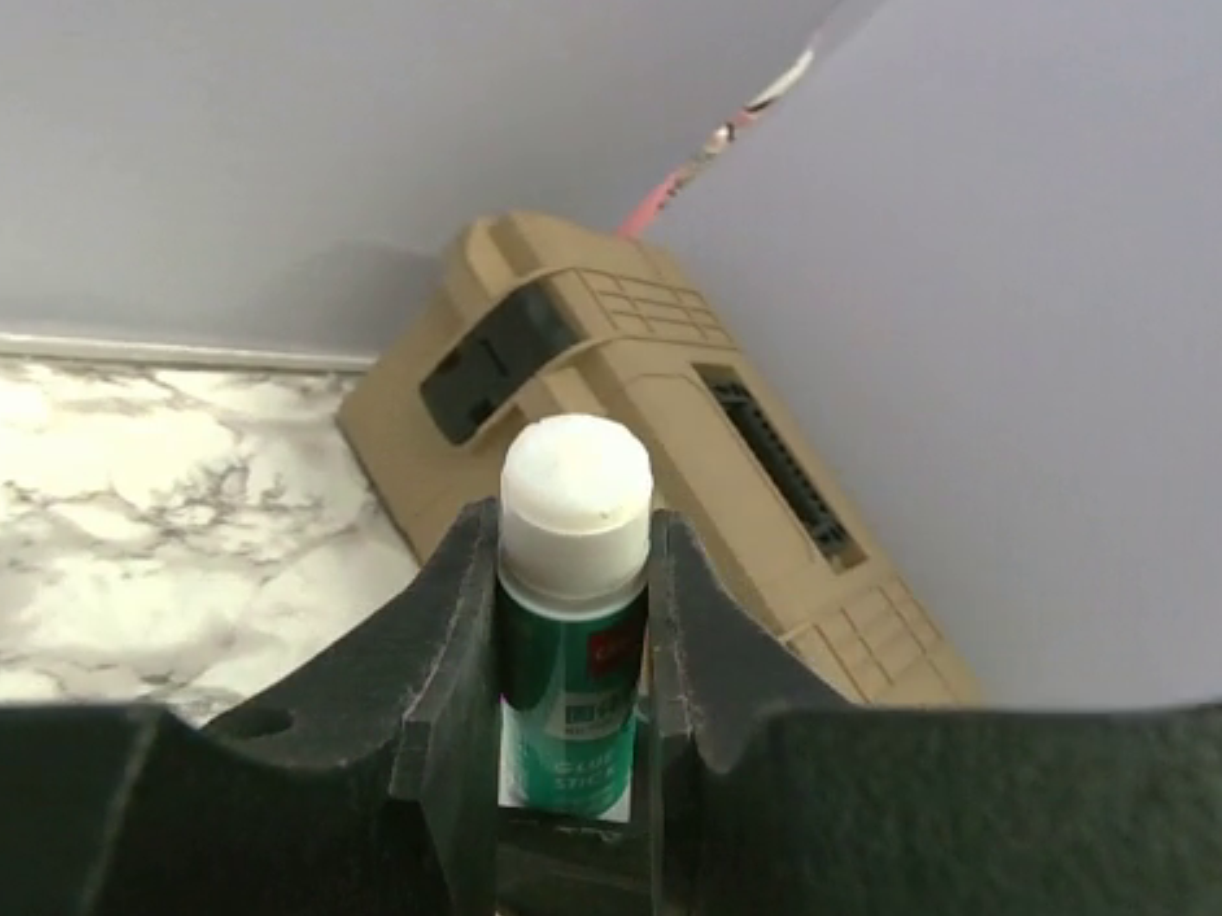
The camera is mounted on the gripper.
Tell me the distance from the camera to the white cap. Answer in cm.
approximately 11.7 cm
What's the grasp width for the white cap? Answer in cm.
approximately 1.7 cm
